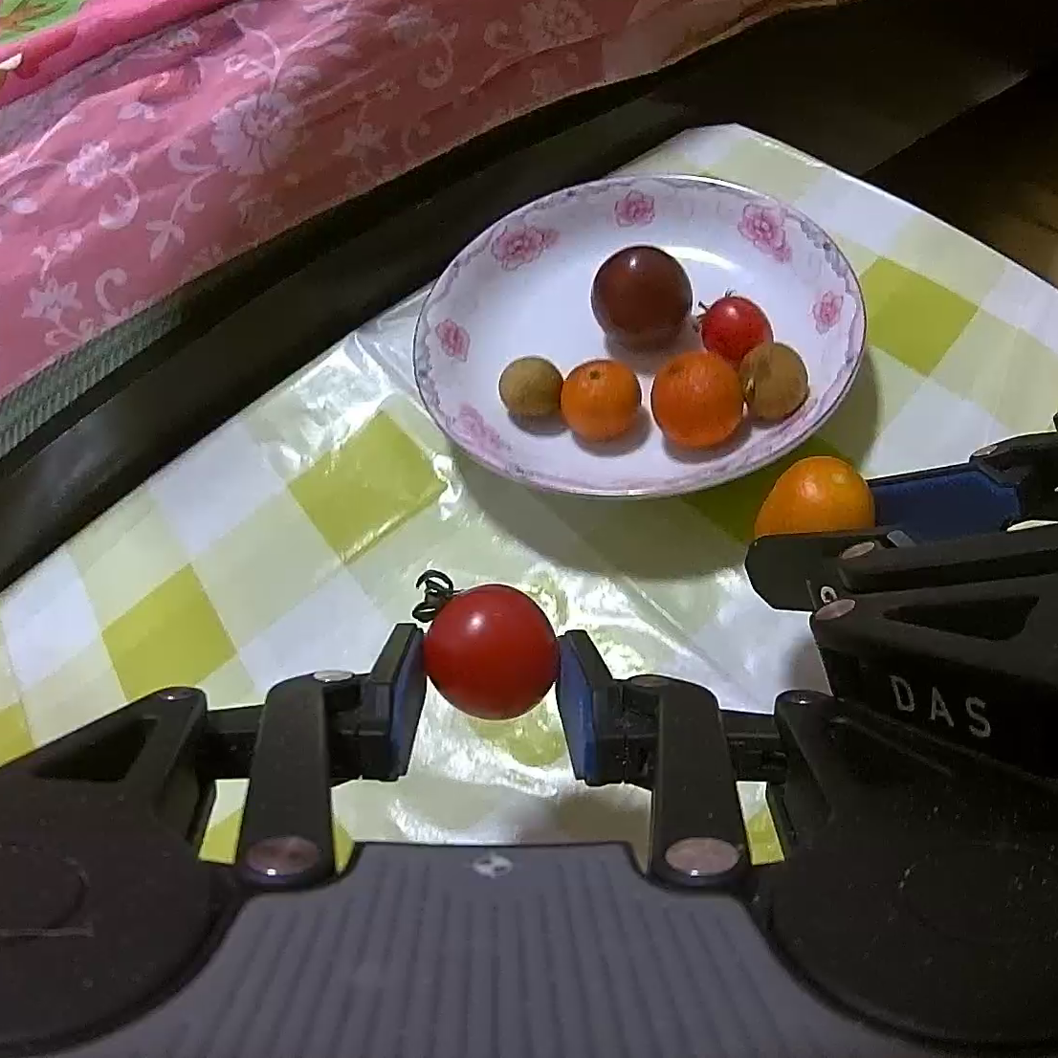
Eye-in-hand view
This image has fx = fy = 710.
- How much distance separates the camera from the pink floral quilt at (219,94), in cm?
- 27.2 centimeters
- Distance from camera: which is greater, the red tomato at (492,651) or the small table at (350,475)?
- the small table
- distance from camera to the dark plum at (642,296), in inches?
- 10.7 inches
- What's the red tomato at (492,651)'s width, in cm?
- 2.7 centimeters
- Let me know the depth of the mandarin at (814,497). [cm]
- 16.0 centimeters
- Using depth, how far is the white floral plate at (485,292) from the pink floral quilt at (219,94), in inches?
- 6.2 inches
